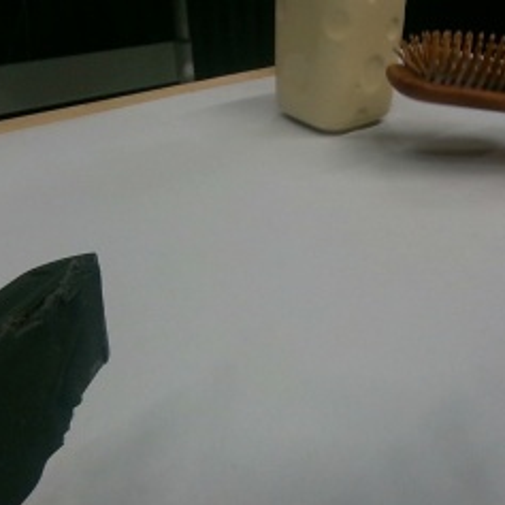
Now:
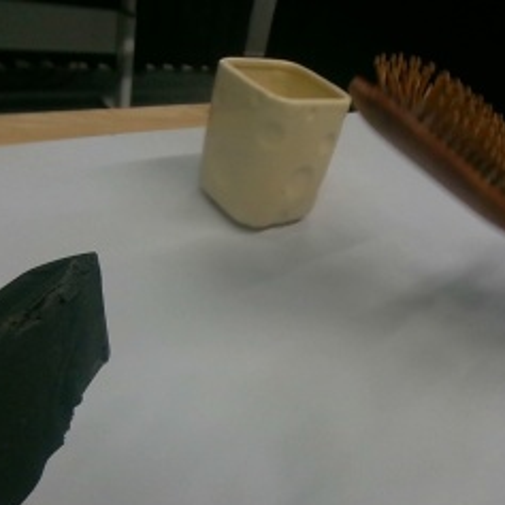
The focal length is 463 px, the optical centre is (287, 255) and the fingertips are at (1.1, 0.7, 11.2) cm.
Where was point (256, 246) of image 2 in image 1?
[337, 151]
